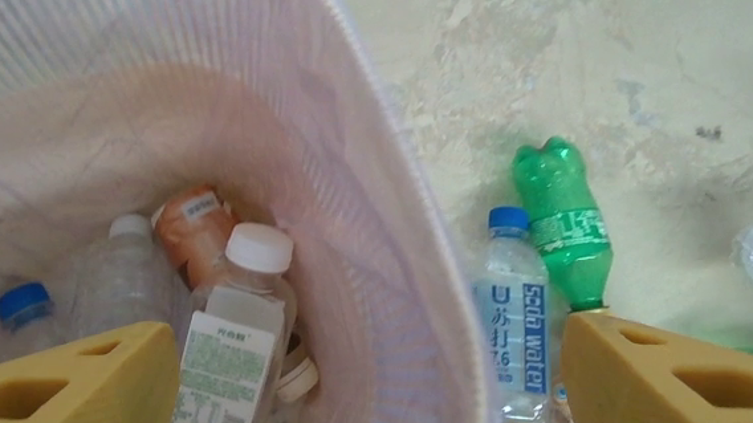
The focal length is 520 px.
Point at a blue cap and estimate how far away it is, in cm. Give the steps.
Position in the image: (24, 302)
Opposite edges: (13, 287), (31, 322)
Span in the image = sqrt((31 - 13)**2 + (322 - 287)**2) = 39 px
Actual span ~ 2.9 cm
Depth = focal length * actual span / span in the image = 520 * 2.9 / 39 = 38.7 cm
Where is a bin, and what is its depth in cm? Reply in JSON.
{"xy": [340, 8], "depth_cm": 16.3}
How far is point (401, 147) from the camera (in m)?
0.145
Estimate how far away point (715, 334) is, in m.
0.448
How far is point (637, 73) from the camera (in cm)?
55.3
